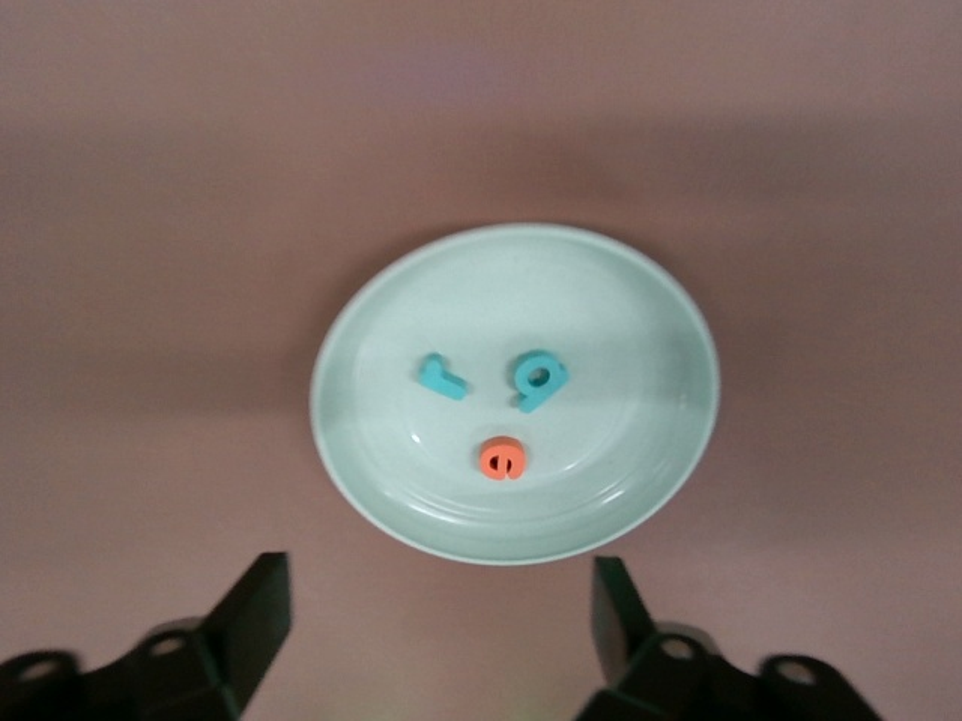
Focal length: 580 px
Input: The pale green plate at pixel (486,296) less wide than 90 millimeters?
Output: no
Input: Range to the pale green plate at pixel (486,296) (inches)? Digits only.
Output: 10.9
